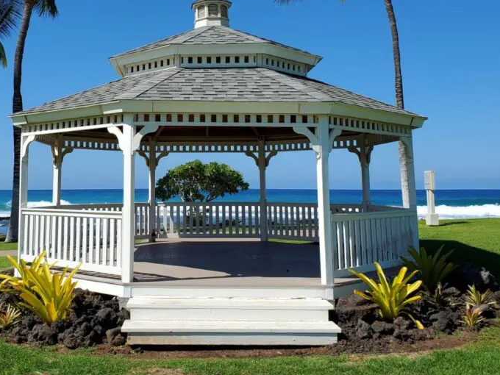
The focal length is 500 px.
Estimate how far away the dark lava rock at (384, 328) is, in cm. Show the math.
Edge pixels: (371, 327), (394, 327)
Physical size ≈ 32.3 cm
Size in the image = 394 - 371 = 23 px
Distance = focal length · physical size / size in the image = 500 · 32.3 / 23 = 702.2 cm
